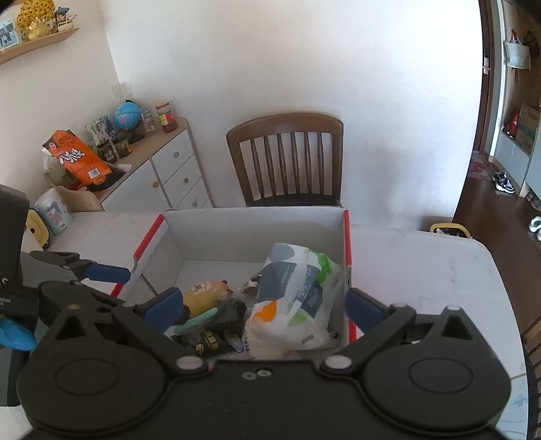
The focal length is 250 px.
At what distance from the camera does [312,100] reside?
2.809ft

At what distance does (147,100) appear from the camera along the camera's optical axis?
99.4cm

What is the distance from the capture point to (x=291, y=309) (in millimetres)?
229

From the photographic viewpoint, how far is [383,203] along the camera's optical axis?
107.9cm

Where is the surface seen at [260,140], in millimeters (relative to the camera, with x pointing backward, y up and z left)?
(-960, 361, 18)

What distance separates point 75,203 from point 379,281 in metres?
0.868

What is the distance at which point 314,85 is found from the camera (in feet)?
2.667

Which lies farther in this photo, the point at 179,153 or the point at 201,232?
the point at 179,153

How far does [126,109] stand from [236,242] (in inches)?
38.79

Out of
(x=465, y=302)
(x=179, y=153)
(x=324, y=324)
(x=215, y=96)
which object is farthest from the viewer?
(x=179, y=153)

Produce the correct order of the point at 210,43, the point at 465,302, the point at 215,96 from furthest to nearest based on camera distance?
the point at 215,96 → the point at 210,43 → the point at 465,302

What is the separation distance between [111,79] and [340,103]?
1.073 metres

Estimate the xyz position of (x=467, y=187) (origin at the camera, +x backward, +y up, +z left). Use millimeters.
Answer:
(-1580, 367, -1693)

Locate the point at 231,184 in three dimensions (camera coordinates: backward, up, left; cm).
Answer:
(-123.5, 23.2, 16.9)

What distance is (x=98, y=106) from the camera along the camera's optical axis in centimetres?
87.6

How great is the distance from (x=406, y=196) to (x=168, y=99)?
117.2 centimetres

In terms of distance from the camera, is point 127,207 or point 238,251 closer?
point 238,251

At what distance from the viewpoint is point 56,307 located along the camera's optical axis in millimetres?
105

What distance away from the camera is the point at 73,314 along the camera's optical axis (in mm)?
66

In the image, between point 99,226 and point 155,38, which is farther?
point 155,38

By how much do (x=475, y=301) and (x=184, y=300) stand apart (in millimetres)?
425

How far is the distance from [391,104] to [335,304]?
84.6 centimetres

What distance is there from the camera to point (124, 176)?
73.0 cm
